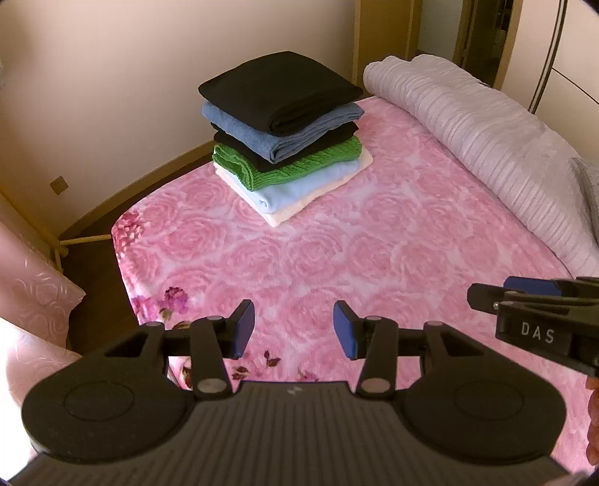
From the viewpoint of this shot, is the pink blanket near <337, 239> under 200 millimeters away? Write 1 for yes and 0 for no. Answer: 0
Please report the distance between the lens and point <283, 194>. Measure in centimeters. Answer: 53.4 centimeters.
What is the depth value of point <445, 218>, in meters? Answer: 0.592 meters.
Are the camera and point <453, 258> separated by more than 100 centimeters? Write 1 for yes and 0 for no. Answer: 0
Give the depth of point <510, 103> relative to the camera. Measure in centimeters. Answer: 75.6 centimeters.
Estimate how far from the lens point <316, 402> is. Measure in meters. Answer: 0.055 meters.
